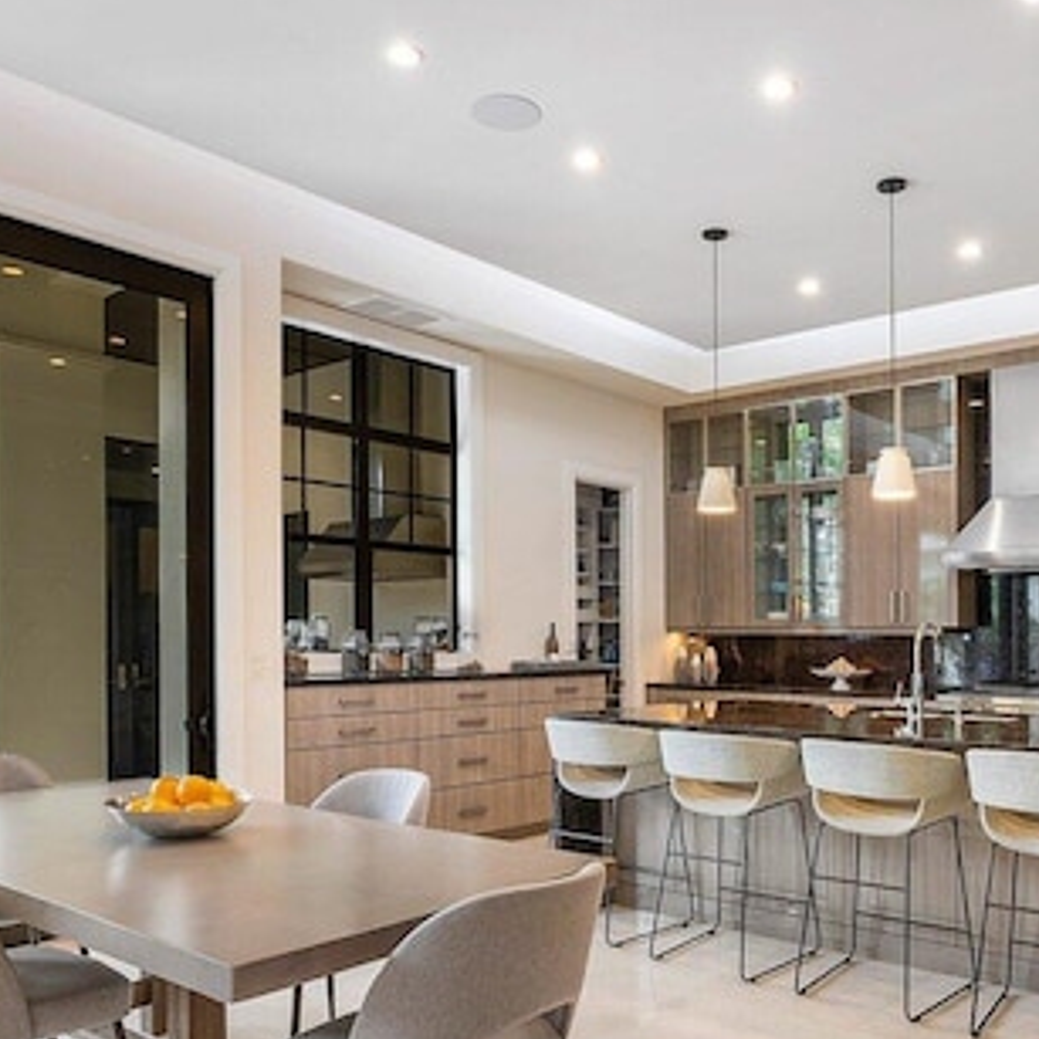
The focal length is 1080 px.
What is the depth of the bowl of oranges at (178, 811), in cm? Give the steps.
Endpoints: (108, 807), (247, 807)
Real size ≈ 32.2 cm
Size in pixels = 247 - 108 = 139 px
Depth = focal length · real size / size in pixels = 1080 · 32.2 / 139 = 250.2 cm
